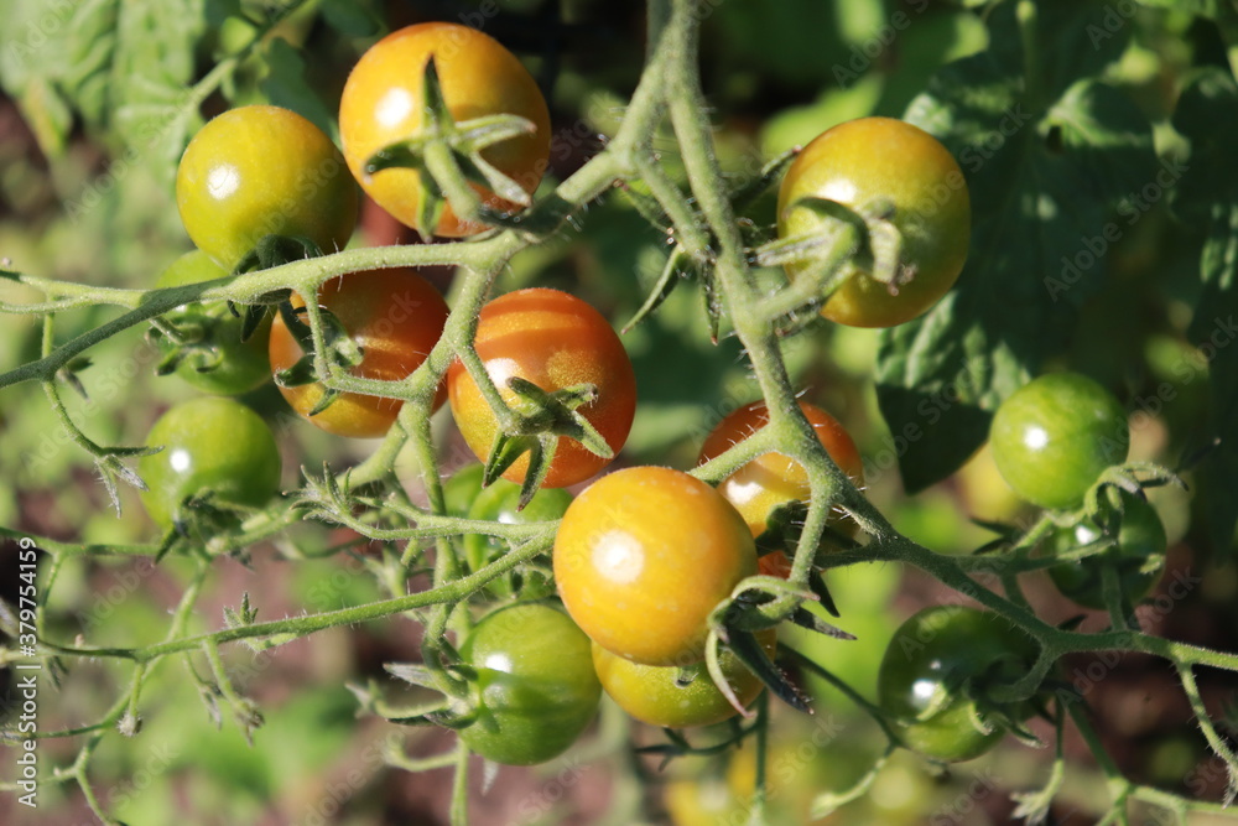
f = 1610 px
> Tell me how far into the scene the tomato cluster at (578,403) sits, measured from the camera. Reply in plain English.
That's 224 millimetres.
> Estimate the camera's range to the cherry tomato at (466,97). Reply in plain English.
Somewhere near 228 millimetres.
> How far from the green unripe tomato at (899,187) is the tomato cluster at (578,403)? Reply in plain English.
They're about 55 millimetres apart.
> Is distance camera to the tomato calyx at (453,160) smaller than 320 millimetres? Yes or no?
Yes.
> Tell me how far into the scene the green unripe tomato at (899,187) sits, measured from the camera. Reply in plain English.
I'd say 229 millimetres.
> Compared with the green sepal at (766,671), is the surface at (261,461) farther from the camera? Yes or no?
Yes.
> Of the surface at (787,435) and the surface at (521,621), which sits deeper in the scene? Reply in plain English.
The farther one is the surface at (521,621).
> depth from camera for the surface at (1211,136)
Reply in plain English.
I'd estimate 305 millimetres.
